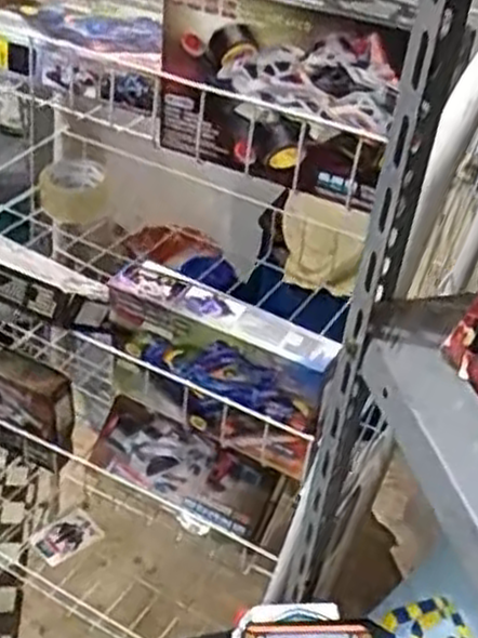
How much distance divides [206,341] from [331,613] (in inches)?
10.75

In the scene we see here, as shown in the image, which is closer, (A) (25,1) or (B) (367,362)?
(B) (367,362)

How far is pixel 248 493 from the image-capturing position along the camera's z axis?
39.23 inches

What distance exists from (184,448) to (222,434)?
20.0 centimetres

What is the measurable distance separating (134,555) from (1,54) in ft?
4.035

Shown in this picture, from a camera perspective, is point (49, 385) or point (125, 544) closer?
point (49, 385)

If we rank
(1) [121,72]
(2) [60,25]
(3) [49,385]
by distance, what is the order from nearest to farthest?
(1) [121,72], (2) [60,25], (3) [49,385]

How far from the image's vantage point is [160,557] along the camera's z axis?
1769 mm

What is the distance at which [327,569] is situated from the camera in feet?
4.450

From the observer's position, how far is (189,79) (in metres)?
0.694

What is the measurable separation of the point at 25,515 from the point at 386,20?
59.18 inches

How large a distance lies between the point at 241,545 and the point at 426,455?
1.507 ft

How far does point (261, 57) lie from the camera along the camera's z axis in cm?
65.8

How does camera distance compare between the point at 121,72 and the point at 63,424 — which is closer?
the point at 121,72

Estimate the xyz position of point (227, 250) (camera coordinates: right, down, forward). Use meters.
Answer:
(-0.030, -0.178, 2.193)

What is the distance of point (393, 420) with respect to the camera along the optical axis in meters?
0.584

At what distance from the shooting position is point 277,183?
2.289ft

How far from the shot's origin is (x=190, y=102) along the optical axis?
69.6 centimetres

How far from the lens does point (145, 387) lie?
86.1 centimetres

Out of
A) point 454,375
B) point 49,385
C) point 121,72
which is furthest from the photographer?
point 49,385

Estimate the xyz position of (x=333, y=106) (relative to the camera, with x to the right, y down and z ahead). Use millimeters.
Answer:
(70, -159, 635)

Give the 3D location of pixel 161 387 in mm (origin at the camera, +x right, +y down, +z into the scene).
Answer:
(-79, 70, 850)

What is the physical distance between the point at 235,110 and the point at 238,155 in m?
0.035
